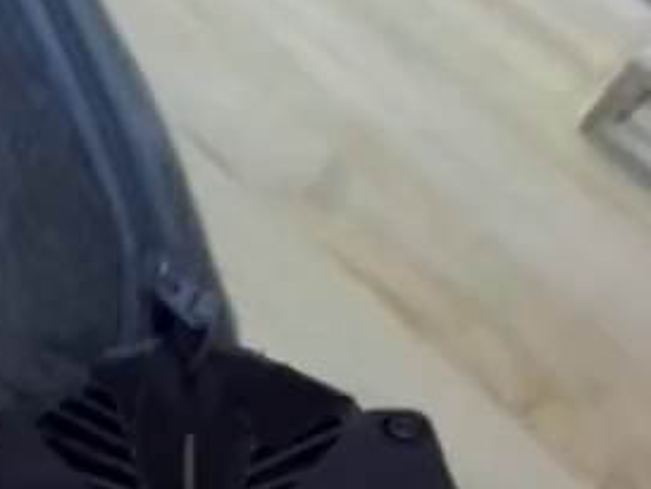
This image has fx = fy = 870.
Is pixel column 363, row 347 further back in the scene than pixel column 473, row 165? no
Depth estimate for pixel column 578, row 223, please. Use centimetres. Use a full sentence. The z-distance from the camera to pixel column 578, row 223 is 38.9 centimetres.
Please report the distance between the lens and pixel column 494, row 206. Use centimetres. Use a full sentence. Pixel column 494, row 206 has a depth from the camera of 37.6 centimetres.
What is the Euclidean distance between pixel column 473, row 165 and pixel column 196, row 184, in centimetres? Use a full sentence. The vector from pixel column 473, row 165 to pixel column 196, row 184 has a length of 12.7 centimetres.
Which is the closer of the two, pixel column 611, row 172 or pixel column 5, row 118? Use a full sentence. For pixel column 611, row 172 versus pixel column 5, row 118, closer to the camera is pixel column 5, row 118.
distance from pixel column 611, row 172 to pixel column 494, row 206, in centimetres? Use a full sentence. The real-world distance between pixel column 611, row 172 and pixel column 494, row 206 is approximately 7.4 centimetres.
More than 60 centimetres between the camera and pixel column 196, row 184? no
